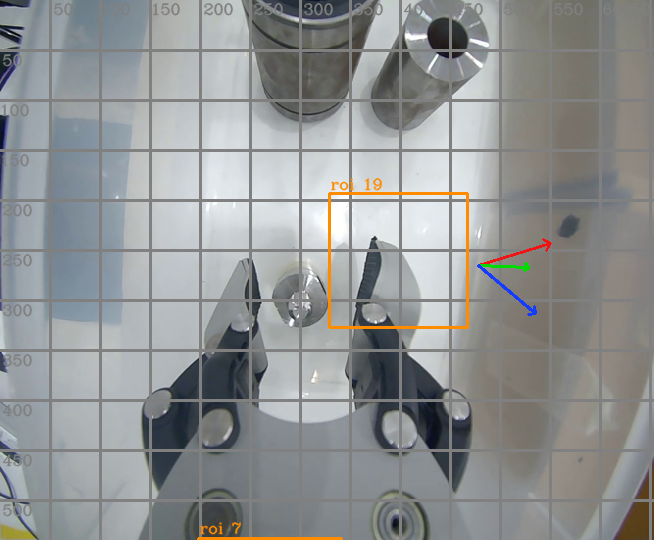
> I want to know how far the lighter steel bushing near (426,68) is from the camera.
Roughly 9.2 centimeters from the viewpoint.
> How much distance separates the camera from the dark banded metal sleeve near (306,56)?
Somewhere near 8.6 centimeters.
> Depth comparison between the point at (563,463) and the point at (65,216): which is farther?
The point at (65,216) is the farther one.
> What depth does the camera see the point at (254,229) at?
Approximately 14.6 centimeters.
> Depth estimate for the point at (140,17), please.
12.7 centimeters, roughly.
